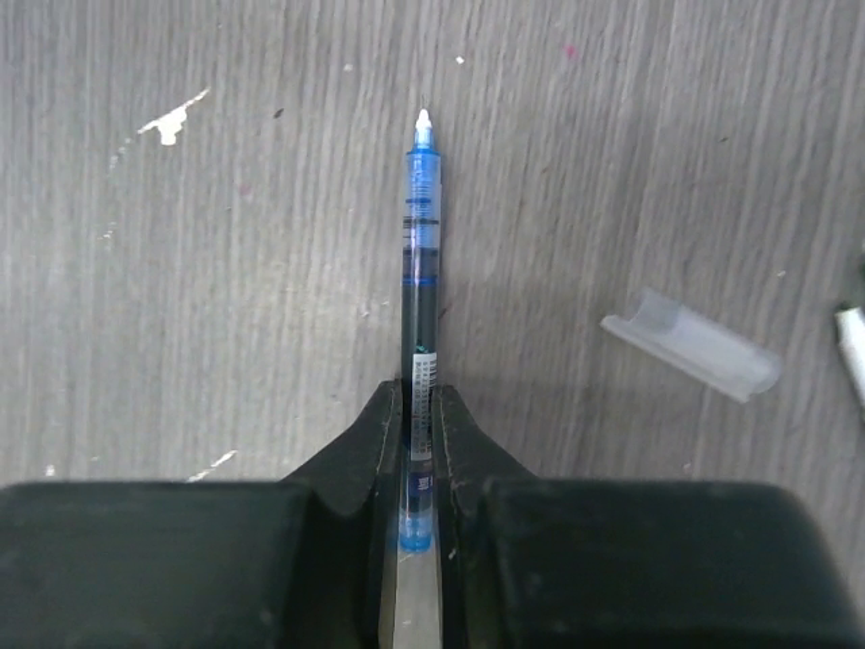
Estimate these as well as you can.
Query: What does the blue pen measure lengthwise (mm)? Roughly is fine.
Result: 120
Query: How far does the blue pen lie from the point of view of this shot (mm)? Roughly is fine.
Result: 139
